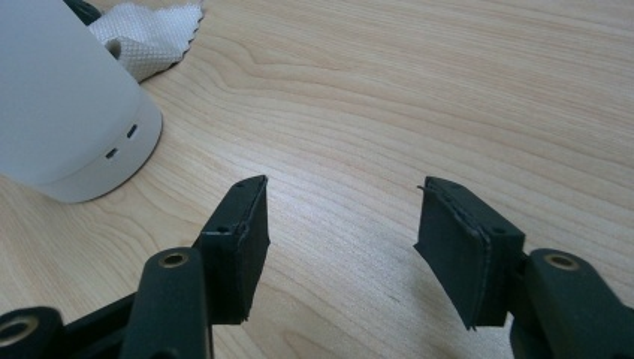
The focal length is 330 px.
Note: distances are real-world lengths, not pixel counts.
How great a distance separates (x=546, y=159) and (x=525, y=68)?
0.056 meters

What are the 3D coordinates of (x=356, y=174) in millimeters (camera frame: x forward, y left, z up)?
(154, -19, 2)

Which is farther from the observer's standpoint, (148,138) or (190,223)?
(148,138)

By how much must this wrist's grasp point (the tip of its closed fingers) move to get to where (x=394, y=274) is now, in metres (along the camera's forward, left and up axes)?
(0.014, -0.021, -0.031)

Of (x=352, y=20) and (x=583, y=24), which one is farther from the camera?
(x=352, y=20)

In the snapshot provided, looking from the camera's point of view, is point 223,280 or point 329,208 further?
point 329,208

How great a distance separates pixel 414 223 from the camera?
0.135 m

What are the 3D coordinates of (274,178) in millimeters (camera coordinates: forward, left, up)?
(163, 21, 0)

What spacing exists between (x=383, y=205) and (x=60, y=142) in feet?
0.502

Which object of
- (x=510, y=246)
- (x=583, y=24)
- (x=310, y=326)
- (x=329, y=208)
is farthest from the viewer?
(x=583, y=24)

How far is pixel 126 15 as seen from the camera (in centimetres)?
27.3

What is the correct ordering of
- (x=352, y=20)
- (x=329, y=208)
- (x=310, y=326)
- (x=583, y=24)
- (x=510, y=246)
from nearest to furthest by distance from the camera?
(x=510, y=246)
(x=310, y=326)
(x=329, y=208)
(x=583, y=24)
(x=352, y=20)

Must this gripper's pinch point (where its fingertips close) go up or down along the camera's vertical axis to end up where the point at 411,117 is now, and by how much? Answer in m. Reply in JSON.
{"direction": "up", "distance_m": 0.038}

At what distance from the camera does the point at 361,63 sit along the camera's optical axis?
19.2 cm

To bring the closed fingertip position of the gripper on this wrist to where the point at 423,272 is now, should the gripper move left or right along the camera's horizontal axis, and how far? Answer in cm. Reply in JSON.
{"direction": "right", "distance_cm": 3.2}

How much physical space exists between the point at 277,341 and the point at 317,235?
0.146 feet

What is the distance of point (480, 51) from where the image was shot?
0.576 feet

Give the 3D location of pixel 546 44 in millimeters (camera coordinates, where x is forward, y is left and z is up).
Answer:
(168, -120, 70)

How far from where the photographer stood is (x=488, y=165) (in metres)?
0.141

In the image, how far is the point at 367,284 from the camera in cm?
12.7

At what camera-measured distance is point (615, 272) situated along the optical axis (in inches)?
4.33

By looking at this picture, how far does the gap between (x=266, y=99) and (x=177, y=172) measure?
0.219 ft

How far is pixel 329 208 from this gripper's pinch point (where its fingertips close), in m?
0.036

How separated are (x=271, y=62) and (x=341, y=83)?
2.19 inches

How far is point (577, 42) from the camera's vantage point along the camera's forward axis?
164mm

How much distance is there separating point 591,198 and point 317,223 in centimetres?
10.8

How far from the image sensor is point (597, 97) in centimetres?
14.5
